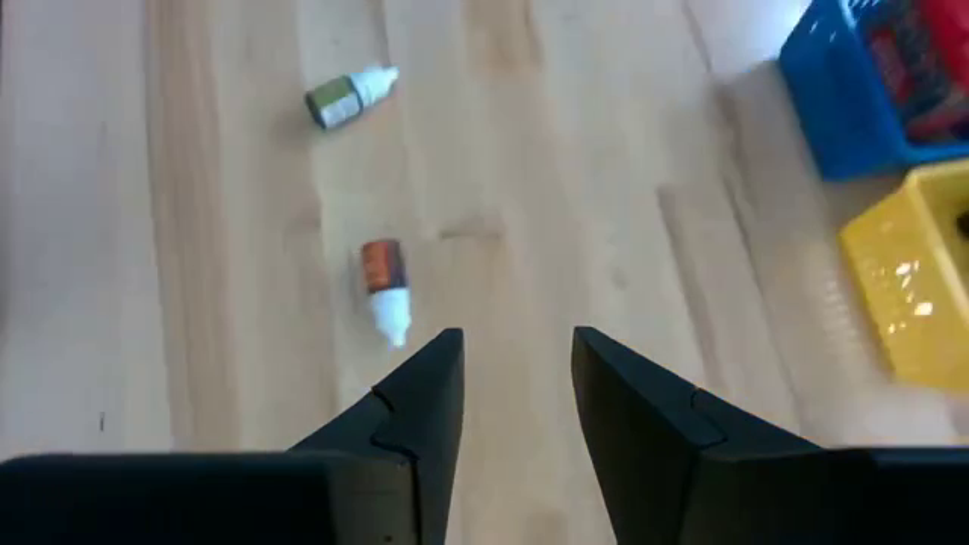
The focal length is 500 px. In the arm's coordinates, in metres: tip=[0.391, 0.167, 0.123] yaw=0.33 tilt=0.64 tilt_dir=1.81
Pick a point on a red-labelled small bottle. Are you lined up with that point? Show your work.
Red-labelled small bottle: at (385, 283)
Where the gripper would land if lowered vertically: (484, 384)
Gap right in the image ≈ -0.046 m
Gap up in the image ≈ 0.041 m
Image right, in the arm's axes = (cos(yaw), sin(yaw)) = (cos(0.33), sin(0.33)) = (0.946, 0.324)
Image up, in the arm's axes = (-sin(yaw), cos(yaw)) = (-0.324, 0.946)
Move = gap right × image right + gap up × image up = -0.046 × (0.946, 0.324) + 0.041 × (-0.324, 0.946) = (-0.057, 0.024) m
New position = tip + move = (0.391, 0.167) + (-0.057, 0.024) = (0.334, 0.191) m
Distance to move = √((-0.057)² + 0.024²) = 0.062 m
Lined up (within 0.02 m)? 0.062 ≥ 0.02, so no
